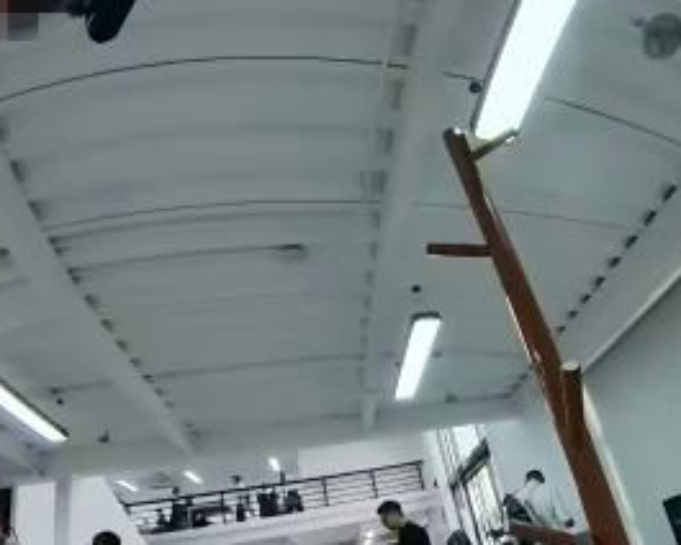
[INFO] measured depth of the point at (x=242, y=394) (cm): 364
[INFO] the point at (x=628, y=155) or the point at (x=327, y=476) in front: point at (x=628, y=155)
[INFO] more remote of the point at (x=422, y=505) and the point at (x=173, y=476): point at (x=173, y=476)
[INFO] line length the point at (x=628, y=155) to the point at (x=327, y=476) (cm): 399
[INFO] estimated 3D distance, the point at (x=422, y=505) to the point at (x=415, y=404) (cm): 112
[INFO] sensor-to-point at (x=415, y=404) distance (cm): 405
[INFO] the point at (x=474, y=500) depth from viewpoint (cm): 353
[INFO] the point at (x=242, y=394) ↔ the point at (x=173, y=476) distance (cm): 196
